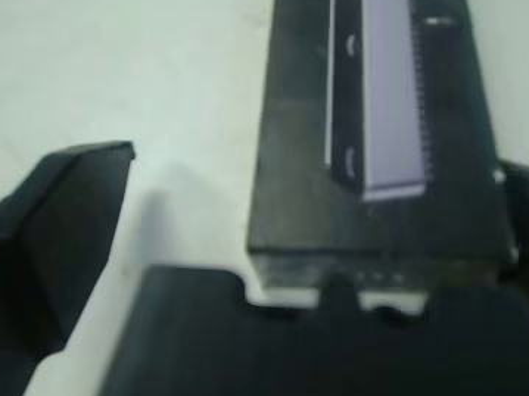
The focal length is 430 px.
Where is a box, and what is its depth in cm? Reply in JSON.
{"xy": [394, 225], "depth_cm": 8.6}
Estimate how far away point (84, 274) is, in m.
0.09
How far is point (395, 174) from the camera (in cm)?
9.2
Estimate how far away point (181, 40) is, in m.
0.15
